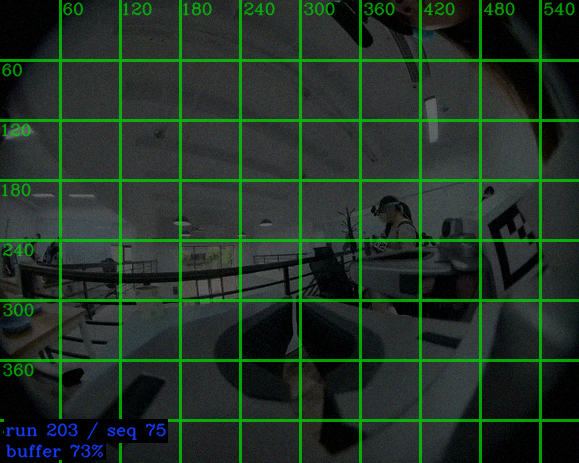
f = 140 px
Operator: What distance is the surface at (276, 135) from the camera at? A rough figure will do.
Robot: Approx. 2.6 m.
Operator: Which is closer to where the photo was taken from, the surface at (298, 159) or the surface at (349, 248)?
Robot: The surface at (349, 248).
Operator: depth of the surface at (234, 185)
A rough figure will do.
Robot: Approx. 4.5 m.
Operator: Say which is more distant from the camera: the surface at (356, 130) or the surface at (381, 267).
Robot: The surface at (356, 130).
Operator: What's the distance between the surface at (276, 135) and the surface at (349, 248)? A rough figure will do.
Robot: Approx. 2.7 m.
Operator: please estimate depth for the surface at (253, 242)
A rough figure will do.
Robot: Approx. 6.8 m.
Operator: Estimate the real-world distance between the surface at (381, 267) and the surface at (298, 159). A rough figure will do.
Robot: Approx. 4.1 m.
